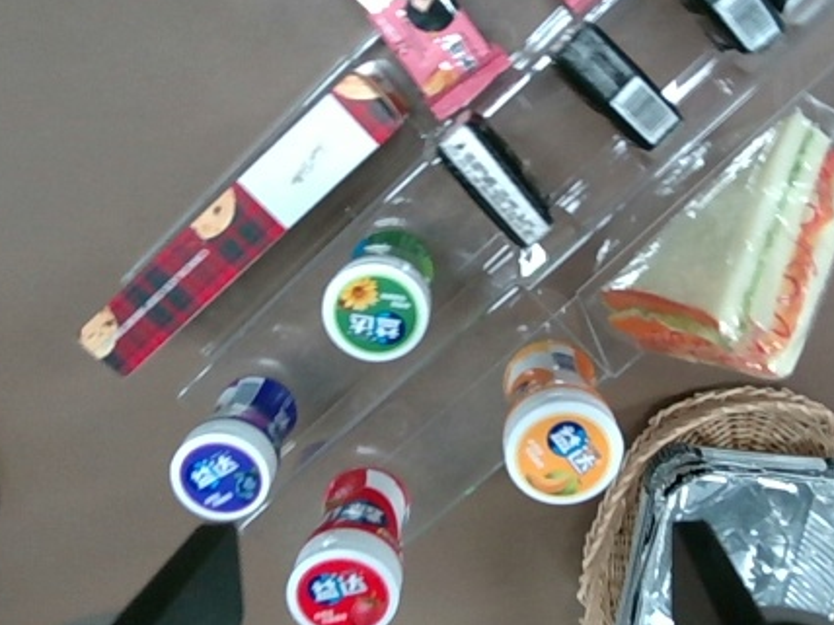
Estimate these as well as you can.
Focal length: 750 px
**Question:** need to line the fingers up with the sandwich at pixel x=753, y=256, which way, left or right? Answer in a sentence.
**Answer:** The side of the gripper that the sandwich at pixel x=753, y=256 is on is the right.

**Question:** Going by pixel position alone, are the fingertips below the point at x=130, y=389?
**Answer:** Yes.

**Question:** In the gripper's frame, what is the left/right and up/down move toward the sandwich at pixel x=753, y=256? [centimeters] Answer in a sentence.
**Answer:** To center the sandwich at pixel x=753, y=256 on the tool axis, the gripper moves 11.4 centimeters right and 3.8 centimeters up.

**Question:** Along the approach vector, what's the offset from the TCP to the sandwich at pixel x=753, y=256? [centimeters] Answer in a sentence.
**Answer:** The gripper's remaining advance to be level with the sandwich at pixel x=753, y=256 is 17.6 centimeters.

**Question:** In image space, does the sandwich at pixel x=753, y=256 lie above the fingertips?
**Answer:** Yes.

